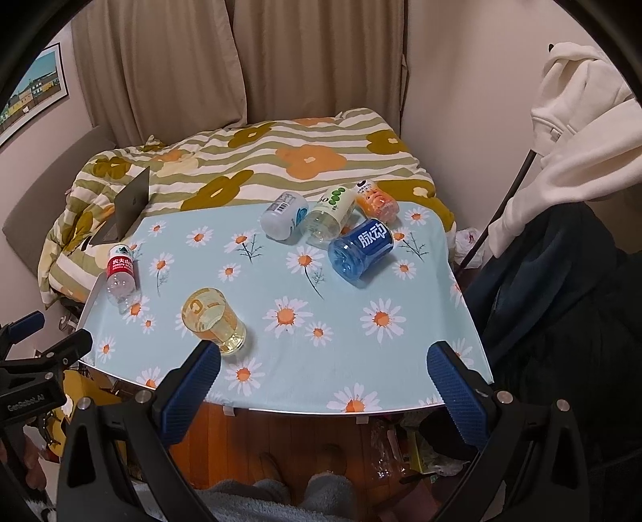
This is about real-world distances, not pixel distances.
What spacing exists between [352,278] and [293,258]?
106mm

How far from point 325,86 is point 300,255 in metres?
1.40

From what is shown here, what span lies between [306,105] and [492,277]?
152.4cm

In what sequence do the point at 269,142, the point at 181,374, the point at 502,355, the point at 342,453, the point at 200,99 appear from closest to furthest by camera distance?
the point at 181,374 < the point at 502,355 < the point at 342,453 < the point at 269,142 < the point at 200,99

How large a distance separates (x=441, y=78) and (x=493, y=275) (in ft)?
3.35

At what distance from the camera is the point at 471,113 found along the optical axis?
0.64m

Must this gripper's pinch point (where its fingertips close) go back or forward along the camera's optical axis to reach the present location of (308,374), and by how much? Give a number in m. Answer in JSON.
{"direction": "forward", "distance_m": 0.162}

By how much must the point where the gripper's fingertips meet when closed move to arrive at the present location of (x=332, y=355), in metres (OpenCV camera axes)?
(0.012, 0.069, 0.177)

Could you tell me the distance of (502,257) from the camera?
26.5 centimetres

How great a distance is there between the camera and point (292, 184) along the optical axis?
2.777 feet

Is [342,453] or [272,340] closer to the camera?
[272,340]

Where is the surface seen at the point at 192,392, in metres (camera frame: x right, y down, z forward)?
(-0.051, 0.047, 0.080)

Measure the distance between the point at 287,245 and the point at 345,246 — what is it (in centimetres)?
12.6

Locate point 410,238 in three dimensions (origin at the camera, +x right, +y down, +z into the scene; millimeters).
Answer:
(162, -64, 427)

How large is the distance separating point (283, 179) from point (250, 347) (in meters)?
0.70

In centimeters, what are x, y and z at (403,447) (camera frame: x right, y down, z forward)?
(32.3, 68.4, 75.3)

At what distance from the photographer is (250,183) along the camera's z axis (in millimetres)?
812

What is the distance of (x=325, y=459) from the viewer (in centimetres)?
73.2

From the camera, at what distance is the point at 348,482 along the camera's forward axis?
563 mm

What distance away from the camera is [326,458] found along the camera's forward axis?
2.415 ft

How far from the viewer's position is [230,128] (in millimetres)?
1263

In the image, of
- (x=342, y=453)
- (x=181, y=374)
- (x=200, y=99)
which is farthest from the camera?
(x=200, y=99)

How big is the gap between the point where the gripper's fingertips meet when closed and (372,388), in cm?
19.1

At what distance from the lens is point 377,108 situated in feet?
4.31

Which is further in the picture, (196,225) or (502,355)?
(196,225)

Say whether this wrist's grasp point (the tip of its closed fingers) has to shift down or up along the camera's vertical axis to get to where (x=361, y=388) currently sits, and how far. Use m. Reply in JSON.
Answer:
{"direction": "down", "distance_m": 0.105}
